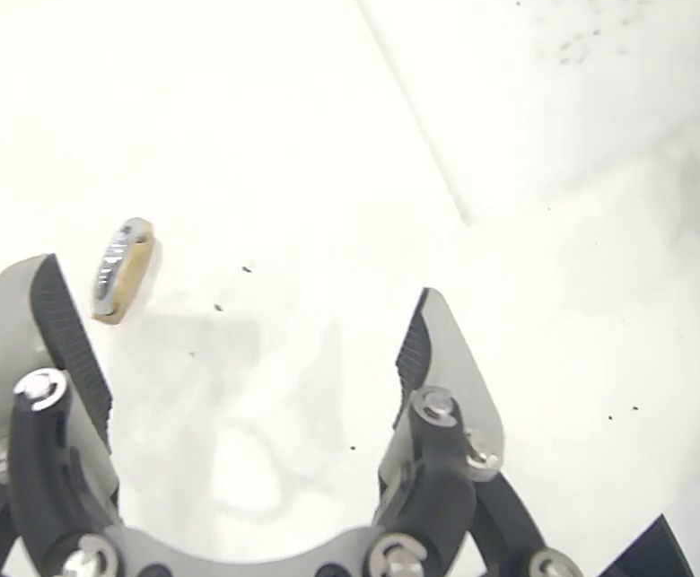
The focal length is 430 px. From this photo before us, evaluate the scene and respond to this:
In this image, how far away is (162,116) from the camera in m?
0.20

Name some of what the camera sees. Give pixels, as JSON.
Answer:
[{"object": "padlock", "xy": [124, 274]}]

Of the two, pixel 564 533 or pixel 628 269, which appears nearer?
pixel 564 533

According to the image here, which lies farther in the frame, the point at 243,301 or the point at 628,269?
the point at 628,269

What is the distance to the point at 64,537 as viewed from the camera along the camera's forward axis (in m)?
0.06

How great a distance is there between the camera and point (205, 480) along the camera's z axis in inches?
7.73

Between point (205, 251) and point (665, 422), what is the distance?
302 mm

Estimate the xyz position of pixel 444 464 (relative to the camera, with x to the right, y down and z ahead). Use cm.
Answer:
(1.7, 3.3, 8.5)

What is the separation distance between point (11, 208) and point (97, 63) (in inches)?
3.24

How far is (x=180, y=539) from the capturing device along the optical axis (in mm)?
191

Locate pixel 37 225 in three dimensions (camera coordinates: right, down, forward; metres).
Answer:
(-0.142, -0.029, 0.172)

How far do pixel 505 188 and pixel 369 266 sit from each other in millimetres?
95

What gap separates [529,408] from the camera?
265 mm

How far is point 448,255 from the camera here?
250 millimetres

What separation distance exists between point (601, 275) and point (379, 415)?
6.39 inches

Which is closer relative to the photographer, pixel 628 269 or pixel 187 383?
pixel 187 383

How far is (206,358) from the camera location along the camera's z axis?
199 mm

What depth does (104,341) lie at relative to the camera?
18.1cm
